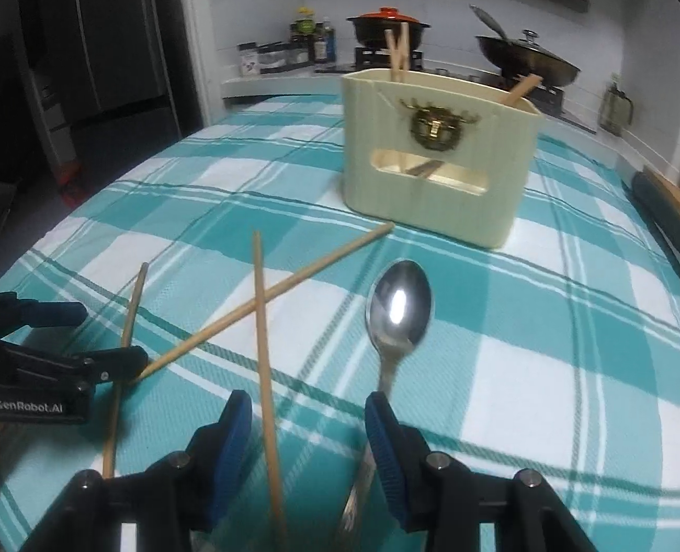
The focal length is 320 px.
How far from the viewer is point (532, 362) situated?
0.18 m

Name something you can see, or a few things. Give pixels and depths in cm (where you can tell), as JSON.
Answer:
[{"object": "red-lidded pot", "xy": [388, 24]}, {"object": "cream utensil holder", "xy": [437, 160], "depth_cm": 23.0}, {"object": "wok", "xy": [527, 58]}, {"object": "steel spoon", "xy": [395, 317], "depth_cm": 18.2}]

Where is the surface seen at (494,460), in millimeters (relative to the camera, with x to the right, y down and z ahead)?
(83, 91, 132)

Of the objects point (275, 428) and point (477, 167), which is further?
point (477, 167)

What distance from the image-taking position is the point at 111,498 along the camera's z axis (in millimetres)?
53

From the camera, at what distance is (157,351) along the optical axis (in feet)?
0.58

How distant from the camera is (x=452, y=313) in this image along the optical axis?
206 mm

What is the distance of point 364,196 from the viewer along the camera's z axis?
0.921ft

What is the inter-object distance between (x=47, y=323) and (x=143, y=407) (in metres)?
0.11

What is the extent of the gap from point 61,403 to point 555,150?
30.86 inches

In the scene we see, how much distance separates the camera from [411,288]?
0.19m

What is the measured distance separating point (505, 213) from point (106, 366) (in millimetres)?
297

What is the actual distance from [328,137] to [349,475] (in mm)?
455

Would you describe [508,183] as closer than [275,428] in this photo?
No

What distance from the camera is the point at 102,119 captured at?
3.004 feet

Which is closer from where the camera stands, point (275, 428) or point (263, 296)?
point (275, 428)

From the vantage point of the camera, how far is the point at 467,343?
7.40 inches

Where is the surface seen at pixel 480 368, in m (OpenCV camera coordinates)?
(0.086, 0.053, 0.174)
